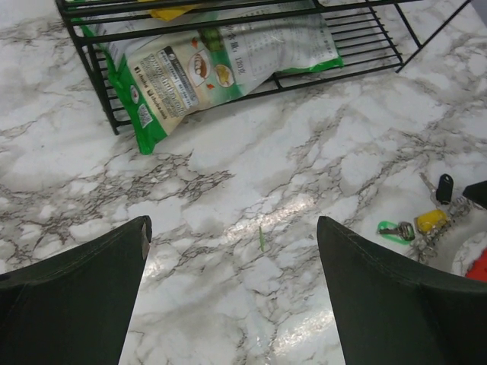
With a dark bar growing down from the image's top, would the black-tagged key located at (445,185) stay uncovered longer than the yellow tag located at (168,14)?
Yes
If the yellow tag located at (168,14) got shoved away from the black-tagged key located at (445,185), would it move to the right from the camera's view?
No
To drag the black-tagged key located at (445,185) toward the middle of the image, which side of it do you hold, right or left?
Left
